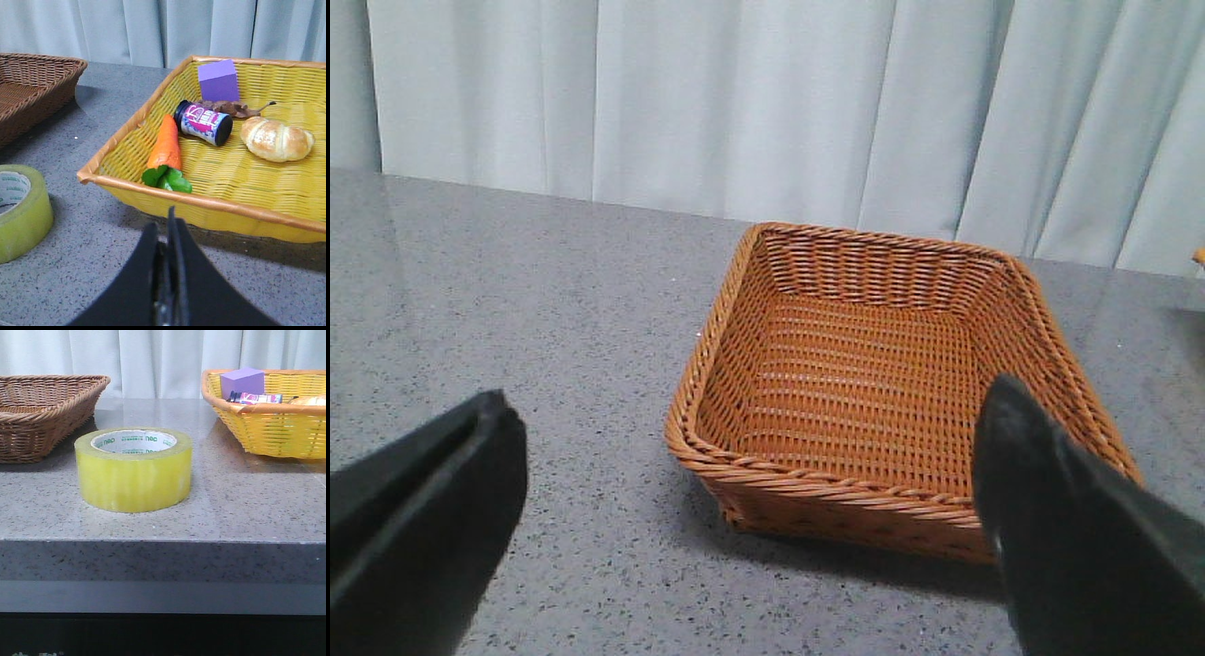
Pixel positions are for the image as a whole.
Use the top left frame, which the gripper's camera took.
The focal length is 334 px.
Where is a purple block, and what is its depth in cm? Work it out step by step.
Pixel: (218, 80)
Edges: (199, 83), (237, 79)
Span in pixels = √((237 − 199)² + (83 − 79)²) = 38 px
Actual span ≈ 5.9 cm
Distance = focal length × actual span ÷ span in pixels = 334 × 5.9 ÷ 38 = 51.9 cm
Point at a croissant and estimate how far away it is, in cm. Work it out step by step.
Pixel: (277, 138)
Edges: (269, 160), (281, 122)
Span in pixels = √((281 − 269)² + (160 − 122)²) = 40 px
Actual span ≈ 5.2 cm
Distance = focal length × actual span ÷ span in pixels = 334 × 5.2 ÷ 40 = 43.4 cm
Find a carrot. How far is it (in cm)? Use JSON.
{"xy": [164, 146], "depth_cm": 41.6}
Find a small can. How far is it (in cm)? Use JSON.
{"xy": [202, 123], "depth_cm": 47.5}
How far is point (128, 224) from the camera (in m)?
0.38
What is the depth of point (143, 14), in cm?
73.4
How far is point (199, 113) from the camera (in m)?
0.48
